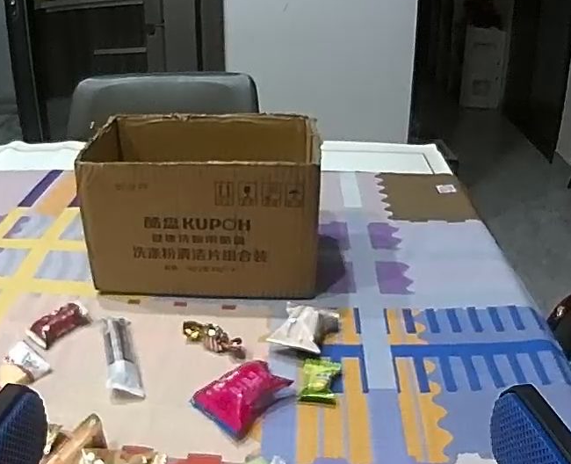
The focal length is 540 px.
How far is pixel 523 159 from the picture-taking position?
2.874 m

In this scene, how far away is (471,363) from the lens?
0.470m

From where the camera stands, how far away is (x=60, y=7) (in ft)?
10.952

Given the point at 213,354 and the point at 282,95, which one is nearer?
the point at 213,354

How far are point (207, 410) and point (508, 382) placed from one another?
0.263 meters

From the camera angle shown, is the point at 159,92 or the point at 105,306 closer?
the point at 105,306

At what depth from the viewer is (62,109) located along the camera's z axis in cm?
343.6

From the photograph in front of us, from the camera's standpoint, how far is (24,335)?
0.492 metres

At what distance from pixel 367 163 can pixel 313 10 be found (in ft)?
2.871

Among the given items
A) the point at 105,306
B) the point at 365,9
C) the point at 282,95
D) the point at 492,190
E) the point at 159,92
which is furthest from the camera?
the point at 492,190

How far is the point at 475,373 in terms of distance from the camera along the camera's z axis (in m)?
0.458

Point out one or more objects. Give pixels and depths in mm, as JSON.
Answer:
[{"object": "pink packet", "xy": [242, 393], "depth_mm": 406}, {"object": "silver stick pack", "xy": [118, 355], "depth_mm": 453}, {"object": "red packet", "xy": [58, 322], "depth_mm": 492}, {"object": "small green packet", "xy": [320, 379], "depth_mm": 439}, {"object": "open cardboard box", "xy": [201, 220], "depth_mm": 507}]

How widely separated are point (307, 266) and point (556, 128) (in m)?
2.818

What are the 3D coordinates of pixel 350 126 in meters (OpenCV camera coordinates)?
(0.211, -0.341, 1.738)

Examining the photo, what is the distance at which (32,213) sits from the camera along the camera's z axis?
721 mm

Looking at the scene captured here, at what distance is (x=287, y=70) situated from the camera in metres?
1.648

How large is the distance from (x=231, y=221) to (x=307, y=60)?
1.246 metres

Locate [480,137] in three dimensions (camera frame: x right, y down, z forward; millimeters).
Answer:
(1212, -580, 3175)
